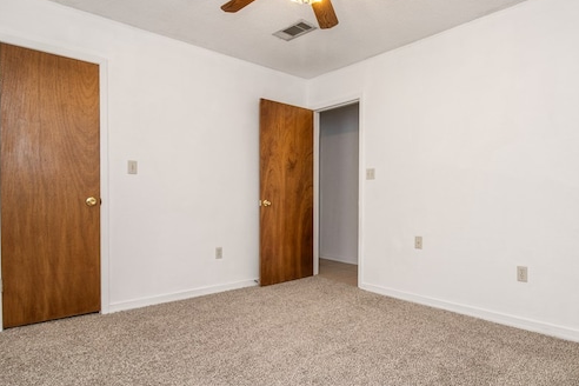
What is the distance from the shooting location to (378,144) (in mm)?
3603

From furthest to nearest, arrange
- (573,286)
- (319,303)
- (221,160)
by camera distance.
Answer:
(221,160) > (319,303) > (573,286)

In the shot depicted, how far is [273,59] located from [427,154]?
1.89m

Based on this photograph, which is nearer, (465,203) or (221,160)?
(465,203)

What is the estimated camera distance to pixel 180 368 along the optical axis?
1.97 metres

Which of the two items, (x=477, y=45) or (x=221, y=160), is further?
(x=221, y=160)

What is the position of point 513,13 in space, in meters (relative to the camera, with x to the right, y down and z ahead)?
(1.68, -1.34, 2.63)

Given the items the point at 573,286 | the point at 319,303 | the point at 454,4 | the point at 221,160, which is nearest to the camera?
the point at 573,286

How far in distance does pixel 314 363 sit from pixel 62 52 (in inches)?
114

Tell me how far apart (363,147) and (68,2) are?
107 inches

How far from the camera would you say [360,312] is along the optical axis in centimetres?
289

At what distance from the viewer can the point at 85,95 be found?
301cm

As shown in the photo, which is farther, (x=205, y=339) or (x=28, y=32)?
(x=28, y=32)

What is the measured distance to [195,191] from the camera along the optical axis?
11.7 ft

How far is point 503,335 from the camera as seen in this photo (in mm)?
2309

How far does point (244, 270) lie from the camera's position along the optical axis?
152 inches

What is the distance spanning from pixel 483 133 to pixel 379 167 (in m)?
1.05

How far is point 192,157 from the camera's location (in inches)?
140

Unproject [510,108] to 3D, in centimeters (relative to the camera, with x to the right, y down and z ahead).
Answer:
(167, -63, 262)

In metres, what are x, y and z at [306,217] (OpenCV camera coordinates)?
(0.21, 0.29, 4.24)

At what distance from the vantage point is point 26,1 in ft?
9.26

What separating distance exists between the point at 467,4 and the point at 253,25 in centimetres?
167

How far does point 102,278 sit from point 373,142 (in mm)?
2746
